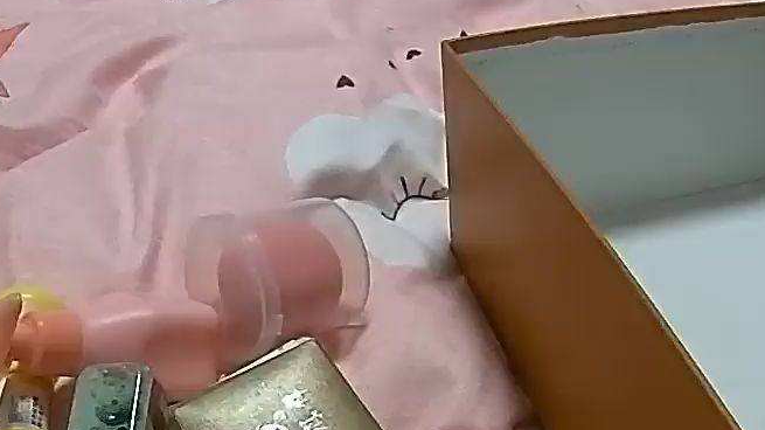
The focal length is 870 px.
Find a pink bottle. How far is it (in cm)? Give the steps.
Pixel: (118, 330)
Endpoints: (17, 320), (218, 356)
Apparent size = √((218 - 17)² + (356 - 320)²) = 204 px
Real size ≈ 8.4 cm
Distance from the camera = focal length × real size / apparent size = 870 × 8.4 / 204 = 35.8 cm
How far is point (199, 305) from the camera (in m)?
0.363
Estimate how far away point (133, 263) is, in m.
0.406
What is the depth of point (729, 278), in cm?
40.7
